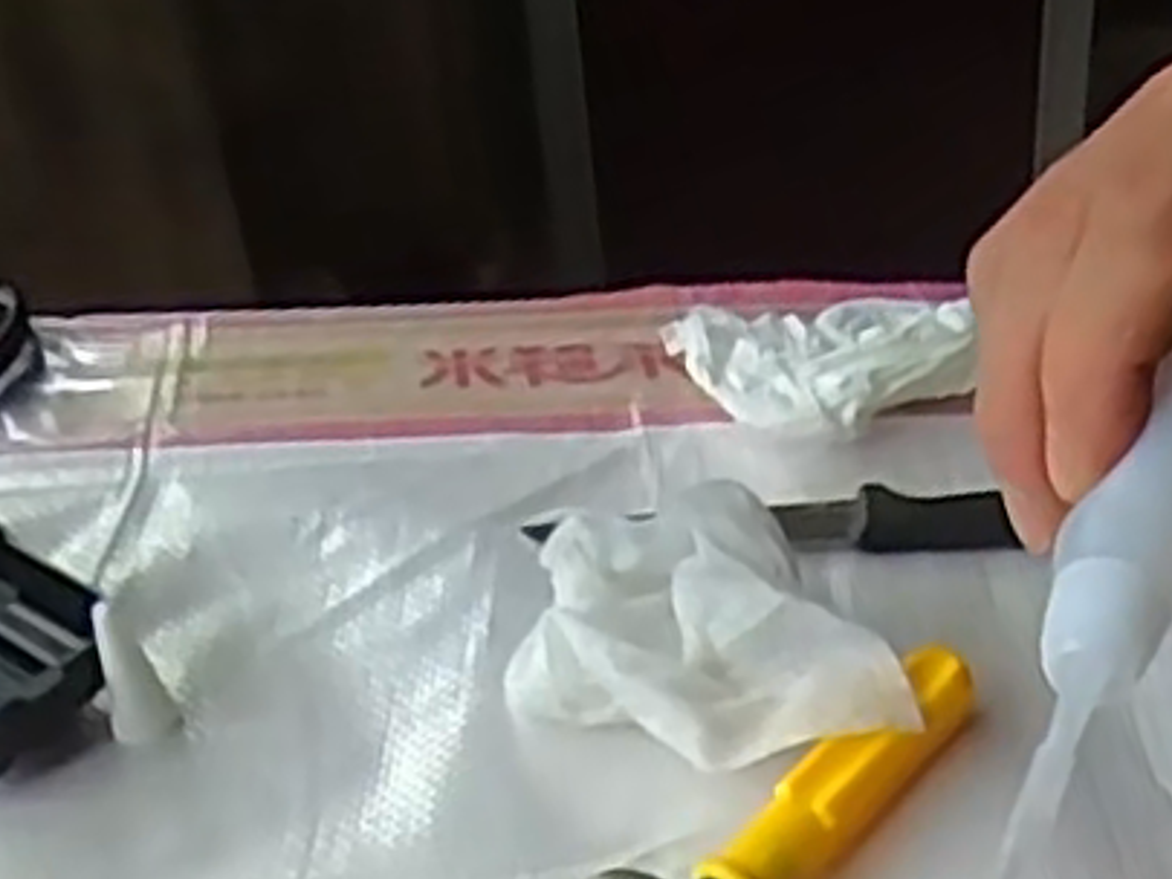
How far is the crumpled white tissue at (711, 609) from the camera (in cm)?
38.6
